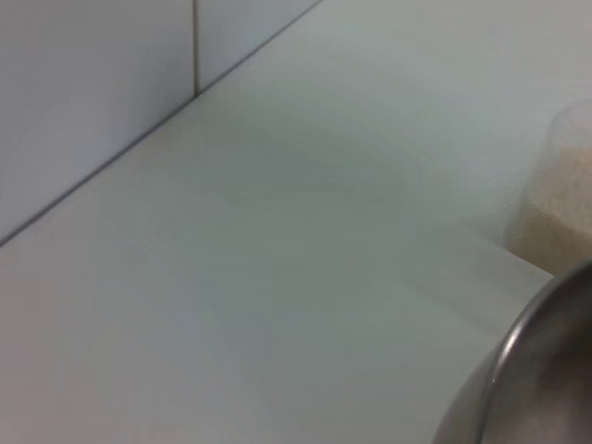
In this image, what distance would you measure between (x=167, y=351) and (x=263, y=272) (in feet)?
0.215

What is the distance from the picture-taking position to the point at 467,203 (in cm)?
40.3

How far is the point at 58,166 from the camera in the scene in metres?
0.363

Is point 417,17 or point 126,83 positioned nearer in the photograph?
point 126,83

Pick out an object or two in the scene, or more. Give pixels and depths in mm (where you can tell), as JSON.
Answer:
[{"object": "pale wall", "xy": [46, 85], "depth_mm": 324}, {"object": "clear grain cup", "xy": [577, 192]}]

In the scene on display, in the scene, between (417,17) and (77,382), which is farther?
(417,17)

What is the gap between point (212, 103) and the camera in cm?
43.5

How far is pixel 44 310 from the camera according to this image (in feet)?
1.090

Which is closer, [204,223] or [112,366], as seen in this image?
[112,366]

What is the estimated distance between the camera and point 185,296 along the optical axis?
0.344m

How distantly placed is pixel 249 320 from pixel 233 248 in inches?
1.77

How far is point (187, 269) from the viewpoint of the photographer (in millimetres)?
355

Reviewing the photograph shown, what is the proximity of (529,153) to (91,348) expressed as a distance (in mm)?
284

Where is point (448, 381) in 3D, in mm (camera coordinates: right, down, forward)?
(71, 75, 329)

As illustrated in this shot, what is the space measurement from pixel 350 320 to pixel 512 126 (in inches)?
7.38

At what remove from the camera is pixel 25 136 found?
331 mm

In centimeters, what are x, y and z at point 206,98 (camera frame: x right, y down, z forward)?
(-5.7, -7.9, 43.7)

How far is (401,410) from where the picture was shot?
0.317 meters
